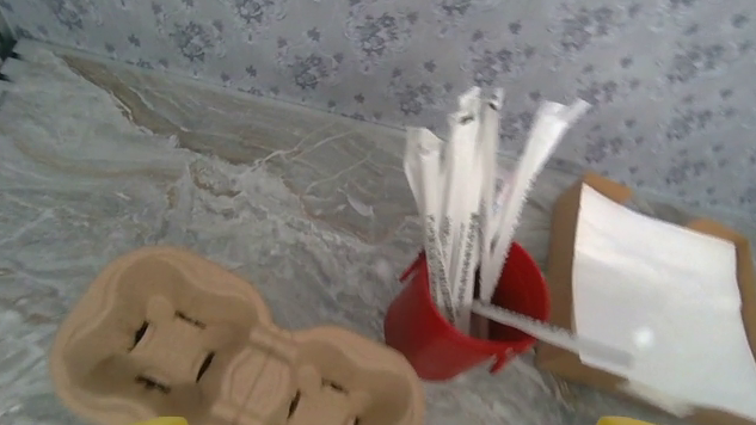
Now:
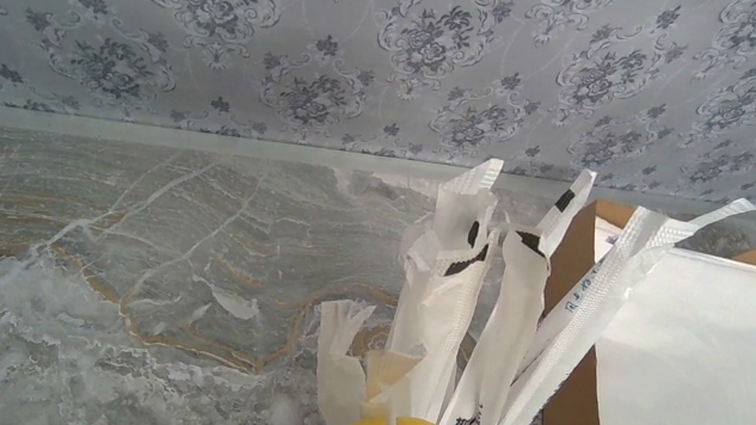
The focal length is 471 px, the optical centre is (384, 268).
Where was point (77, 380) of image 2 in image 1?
[275, 230]
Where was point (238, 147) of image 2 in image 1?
[365, 124]
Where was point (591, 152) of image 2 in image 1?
[590, 151]
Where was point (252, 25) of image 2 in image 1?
[391, 51]
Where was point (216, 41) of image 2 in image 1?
[369, 59]
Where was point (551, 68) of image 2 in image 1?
[559, 88]
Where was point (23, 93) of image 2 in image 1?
[251, 83]
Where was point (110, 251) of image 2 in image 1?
[294, 168]
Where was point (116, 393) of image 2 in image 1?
[295, 240]
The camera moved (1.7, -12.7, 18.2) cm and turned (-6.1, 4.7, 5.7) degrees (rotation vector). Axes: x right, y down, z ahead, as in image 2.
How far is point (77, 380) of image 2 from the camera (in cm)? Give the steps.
Same point in image 1: (275, 230)
Lens distortion: small
Corrected for the turn = (275, 230) rotated by (6.1, -4.7, -5.7) degrees = (226, 191)
Disparity in y = 191 - 380 = -189 px
Pixels from centre = 191 - 268 = -77 px
Depth = (focal length * move down - pixels from centre * move ahead) / disparity = (471 * (-12.7) - (-77) * 18.2) / (-189) = (-5981.7 - (-1401.4)) / (-189) = -4580.3 / (-189) = 24.2 cm
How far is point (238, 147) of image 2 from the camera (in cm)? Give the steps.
Same point in image 1: (365, 124)
Lens distortion: small
Corrected for the turn = (365, 124) rotated by (6.1, -4.7, -5.7) degrees = (307, 70)
Disparity in y = 70 - 147 = -77 px
Pixels from centre = 70 - 268 = -198 px
Depth = (focal length * move down - pixels from centre * move ahead) / disparity = (471 * (-12.7) - (-198) * 18.2) / (-77) = (-5981.7 - (-3603.6)) / (-77) = -2378.1 / (-77) = 30.9 cm
